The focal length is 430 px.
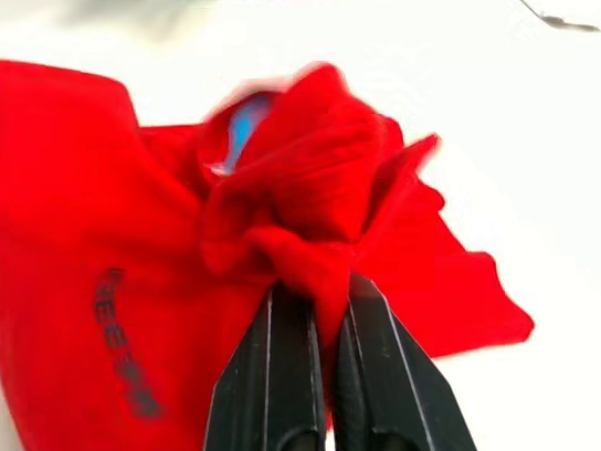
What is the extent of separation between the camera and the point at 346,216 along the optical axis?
0.271 feet

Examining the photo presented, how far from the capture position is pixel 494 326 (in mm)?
226

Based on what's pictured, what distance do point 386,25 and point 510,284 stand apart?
0.938 feet

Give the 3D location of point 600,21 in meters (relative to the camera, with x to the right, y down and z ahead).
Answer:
(0.372, -0.253, 0.543)

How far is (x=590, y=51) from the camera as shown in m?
0.48

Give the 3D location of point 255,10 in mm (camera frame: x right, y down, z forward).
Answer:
(-40, -193, 389)

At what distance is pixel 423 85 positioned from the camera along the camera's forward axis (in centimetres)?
36.4

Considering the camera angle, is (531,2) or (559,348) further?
(531,2)

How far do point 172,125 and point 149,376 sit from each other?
0.16 metres

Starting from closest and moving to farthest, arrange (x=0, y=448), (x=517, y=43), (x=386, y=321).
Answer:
(x=386, y=321) → (x=0, y=448) → (x=517, y=43)

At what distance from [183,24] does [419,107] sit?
20.1 centimetres

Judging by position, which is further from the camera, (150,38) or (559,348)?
(150,38)

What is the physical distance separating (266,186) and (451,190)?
0.23 metres

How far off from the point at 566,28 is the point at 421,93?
0.943 ft

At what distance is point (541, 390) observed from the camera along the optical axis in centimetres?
21.1

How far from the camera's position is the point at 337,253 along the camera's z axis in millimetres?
75

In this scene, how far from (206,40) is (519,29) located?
352 mm

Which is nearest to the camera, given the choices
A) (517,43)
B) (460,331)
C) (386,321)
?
(386,321)

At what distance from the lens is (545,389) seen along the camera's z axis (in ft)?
0.69

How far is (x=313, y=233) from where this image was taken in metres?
0.08

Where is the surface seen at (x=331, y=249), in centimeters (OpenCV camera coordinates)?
(0.5, 0.4, 7.5)

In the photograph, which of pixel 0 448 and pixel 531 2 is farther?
pixel 531 2

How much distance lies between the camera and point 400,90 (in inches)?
13.87
